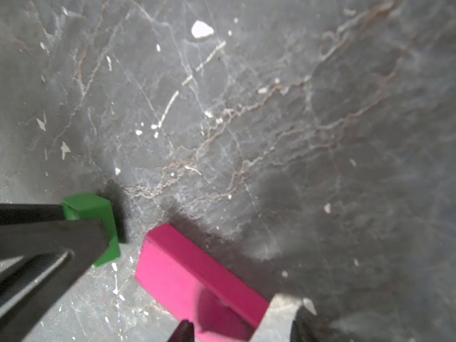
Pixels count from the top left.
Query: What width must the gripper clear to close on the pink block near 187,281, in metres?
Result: 0.029
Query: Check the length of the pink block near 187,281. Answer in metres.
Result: 0.057
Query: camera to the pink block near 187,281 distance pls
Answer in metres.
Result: 0.095
